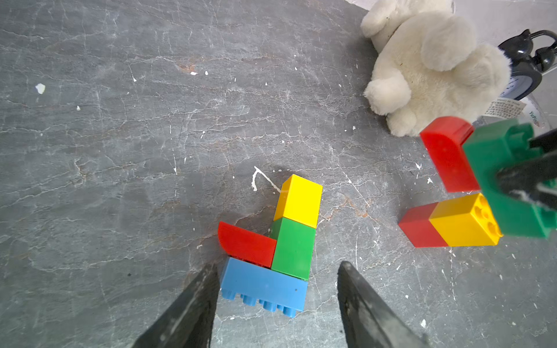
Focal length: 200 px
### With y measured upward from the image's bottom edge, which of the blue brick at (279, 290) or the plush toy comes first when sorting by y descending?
The plush toy

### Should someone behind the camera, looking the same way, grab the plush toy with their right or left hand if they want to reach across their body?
Left

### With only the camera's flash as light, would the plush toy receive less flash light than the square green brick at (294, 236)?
Yes

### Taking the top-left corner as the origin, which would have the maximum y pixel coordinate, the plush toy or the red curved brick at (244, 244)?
The red curved brick

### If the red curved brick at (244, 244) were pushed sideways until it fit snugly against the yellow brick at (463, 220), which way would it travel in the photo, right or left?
Right

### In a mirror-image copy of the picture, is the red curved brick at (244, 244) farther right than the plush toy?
Yes

